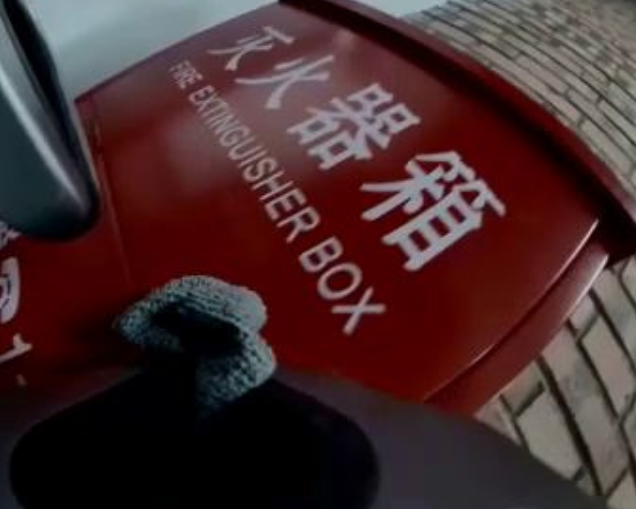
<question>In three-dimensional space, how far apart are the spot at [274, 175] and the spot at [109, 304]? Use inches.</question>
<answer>About 4.2 inches</answer>
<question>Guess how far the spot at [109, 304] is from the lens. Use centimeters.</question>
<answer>About 11.4 centimeters</answer>
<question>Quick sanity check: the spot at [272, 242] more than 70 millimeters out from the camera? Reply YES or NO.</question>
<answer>YES</answer>
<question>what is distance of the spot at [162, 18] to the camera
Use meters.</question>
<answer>About 0.310 meters</answer>
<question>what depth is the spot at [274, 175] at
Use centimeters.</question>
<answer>About 14.3 centimeters</answer>
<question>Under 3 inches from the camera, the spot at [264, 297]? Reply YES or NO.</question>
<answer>NO</answer>
